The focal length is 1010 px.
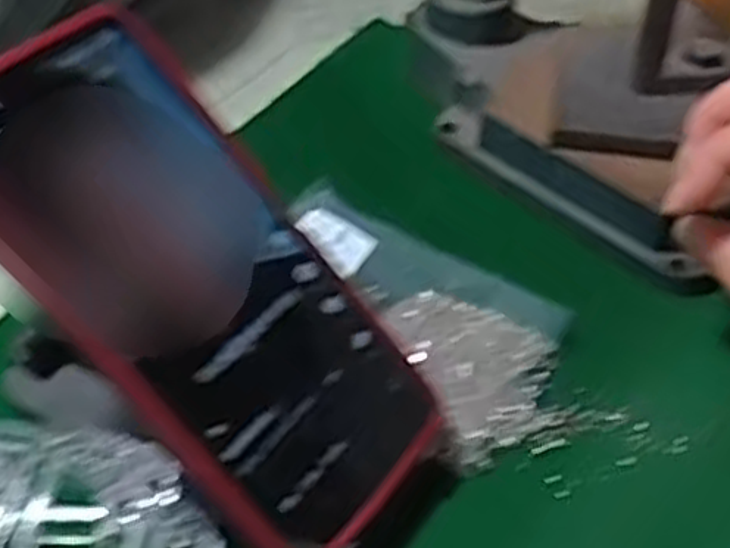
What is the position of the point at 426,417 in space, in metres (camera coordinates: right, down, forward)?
(0.020, 0.047, 0.330)

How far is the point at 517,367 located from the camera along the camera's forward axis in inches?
14.55

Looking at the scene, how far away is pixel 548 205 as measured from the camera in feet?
1.395

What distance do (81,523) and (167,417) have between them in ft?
0.122

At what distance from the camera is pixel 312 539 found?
292 mm

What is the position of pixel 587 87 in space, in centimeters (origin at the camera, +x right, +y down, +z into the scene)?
(9.6, -8.0, 43.3)

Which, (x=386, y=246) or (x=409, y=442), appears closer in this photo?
(x=409, y=442)

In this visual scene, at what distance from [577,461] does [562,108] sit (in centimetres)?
15.6

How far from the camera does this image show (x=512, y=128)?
1.395ft

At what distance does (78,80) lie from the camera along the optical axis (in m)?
0.297

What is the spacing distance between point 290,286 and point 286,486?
62 millimetres

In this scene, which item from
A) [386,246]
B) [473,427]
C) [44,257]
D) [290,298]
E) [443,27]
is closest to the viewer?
[44,257]

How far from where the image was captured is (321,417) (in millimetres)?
309

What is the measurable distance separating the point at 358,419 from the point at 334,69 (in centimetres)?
23.8

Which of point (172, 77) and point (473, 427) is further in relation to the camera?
point (473, 427)

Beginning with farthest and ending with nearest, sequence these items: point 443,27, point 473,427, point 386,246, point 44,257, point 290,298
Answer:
1. point 443,27
2. point 386,246
3. point 473,427
4. point 290,298
5. point 44,257

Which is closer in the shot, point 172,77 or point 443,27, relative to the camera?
point 172,77

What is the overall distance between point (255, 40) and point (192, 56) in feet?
0.119

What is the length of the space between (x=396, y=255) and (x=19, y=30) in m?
0.177

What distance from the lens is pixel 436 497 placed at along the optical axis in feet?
1.092

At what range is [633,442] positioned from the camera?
347 mm

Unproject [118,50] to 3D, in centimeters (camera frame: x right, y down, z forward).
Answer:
(-7.5, -6.8, 30.9)

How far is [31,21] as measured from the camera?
411mm
